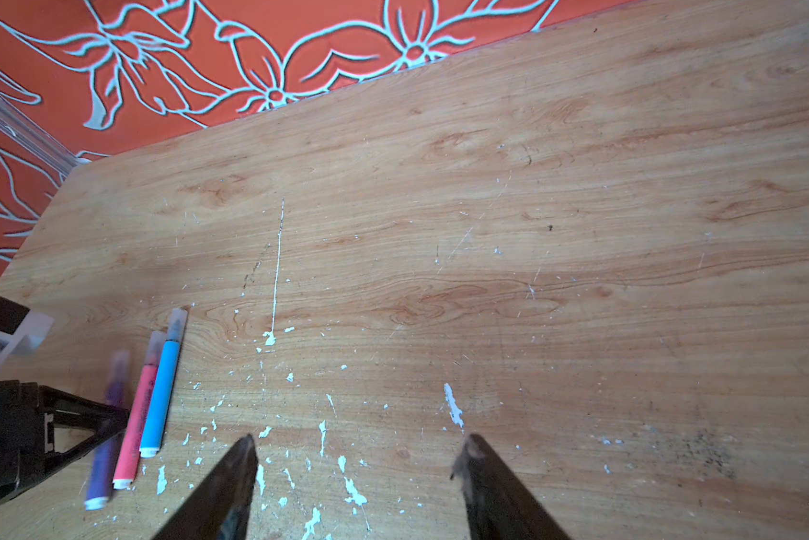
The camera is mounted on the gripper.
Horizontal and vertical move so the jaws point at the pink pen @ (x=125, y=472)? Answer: 200 mm to the left, 186 mm down
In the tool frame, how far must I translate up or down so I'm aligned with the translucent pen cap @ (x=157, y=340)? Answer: 138 mm down
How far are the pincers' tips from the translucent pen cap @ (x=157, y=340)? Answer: 341 mm
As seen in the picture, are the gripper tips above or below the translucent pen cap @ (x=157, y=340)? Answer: below
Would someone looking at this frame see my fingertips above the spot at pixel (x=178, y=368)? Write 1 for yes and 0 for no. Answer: 0
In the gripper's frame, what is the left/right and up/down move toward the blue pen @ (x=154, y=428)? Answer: 183 mm to the left, 165 mm down
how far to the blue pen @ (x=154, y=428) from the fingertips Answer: 283 mm
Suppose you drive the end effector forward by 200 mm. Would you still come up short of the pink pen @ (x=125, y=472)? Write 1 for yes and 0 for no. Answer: 0
